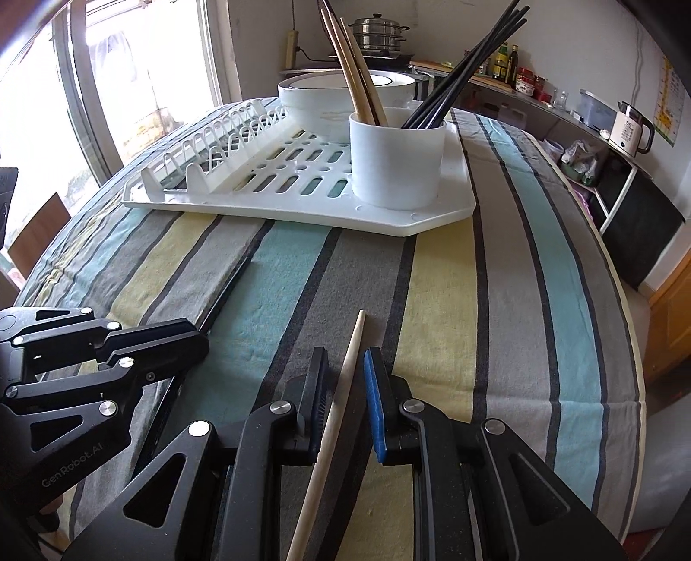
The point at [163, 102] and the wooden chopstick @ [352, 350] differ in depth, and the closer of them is the wooden chopstick @ [352, 350].
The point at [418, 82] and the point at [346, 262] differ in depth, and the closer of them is the point at [346, 262].
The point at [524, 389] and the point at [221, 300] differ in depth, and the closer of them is the point at [524, 389].
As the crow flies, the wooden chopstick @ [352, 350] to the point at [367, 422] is 3.7 cm.
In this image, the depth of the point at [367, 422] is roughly 11.0 cm.
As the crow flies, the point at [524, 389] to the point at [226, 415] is 15.4 cm.
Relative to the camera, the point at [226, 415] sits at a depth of 11.0 cm.
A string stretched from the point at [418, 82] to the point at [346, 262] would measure 110.4 cm.
